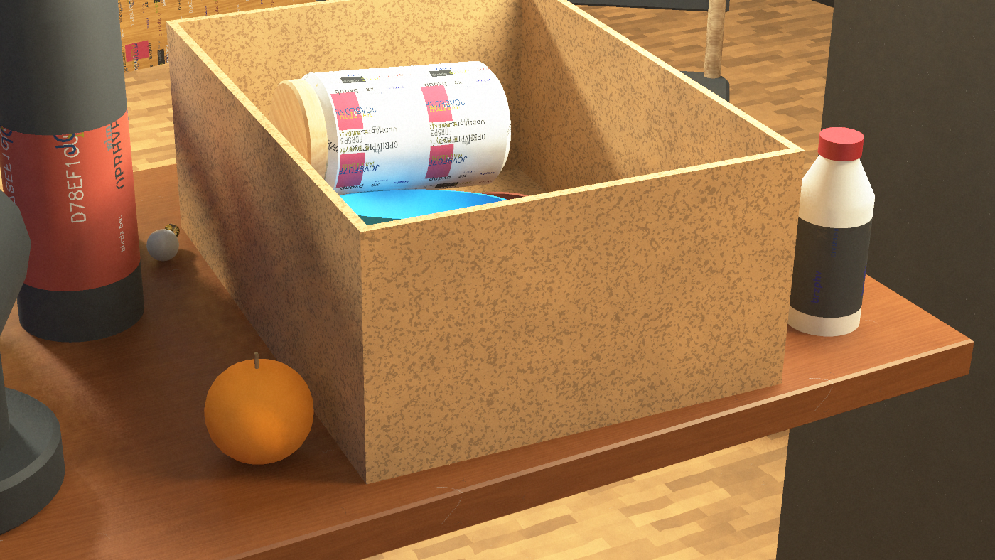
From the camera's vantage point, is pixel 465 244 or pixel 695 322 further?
pixel 695 322

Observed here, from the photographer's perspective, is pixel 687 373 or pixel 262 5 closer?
pixel 687 373

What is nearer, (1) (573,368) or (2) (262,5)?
(1) (573,368)

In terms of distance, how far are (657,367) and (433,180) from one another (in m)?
0.221

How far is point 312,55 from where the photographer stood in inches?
54.09

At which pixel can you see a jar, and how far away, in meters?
(397,126), 1.205 meters

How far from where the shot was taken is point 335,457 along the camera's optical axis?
1100 millimetres

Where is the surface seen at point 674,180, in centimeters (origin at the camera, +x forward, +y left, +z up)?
(107.7, -10.8, 6.1)

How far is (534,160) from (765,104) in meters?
2.726

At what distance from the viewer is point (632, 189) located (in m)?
1.066

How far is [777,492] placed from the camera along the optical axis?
2668 mm

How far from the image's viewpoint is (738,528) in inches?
101.73

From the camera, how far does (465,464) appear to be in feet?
3.592

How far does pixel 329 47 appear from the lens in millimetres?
1377

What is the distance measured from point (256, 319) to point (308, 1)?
10.998ft

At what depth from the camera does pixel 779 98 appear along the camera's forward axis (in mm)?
4146

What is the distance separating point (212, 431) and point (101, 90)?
250mm

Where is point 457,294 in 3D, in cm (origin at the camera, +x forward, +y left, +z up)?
(104.3, 2.4, -0.9)
